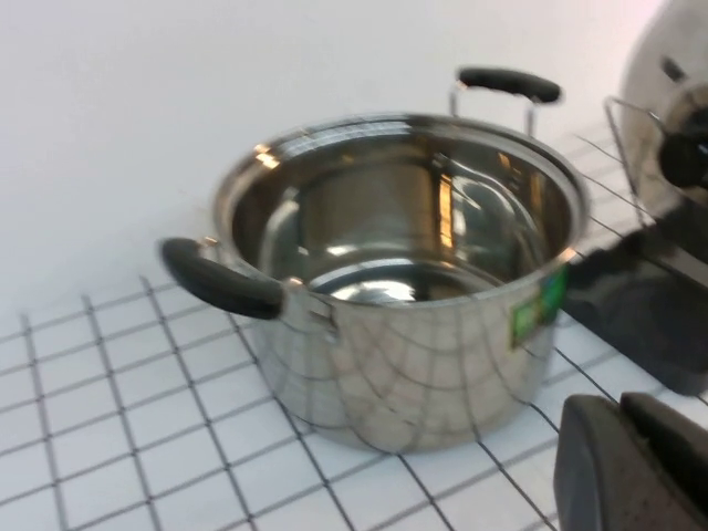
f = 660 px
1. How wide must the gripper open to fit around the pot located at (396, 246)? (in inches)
About 9.5 inches
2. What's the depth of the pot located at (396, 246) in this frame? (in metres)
About 0.528 metres
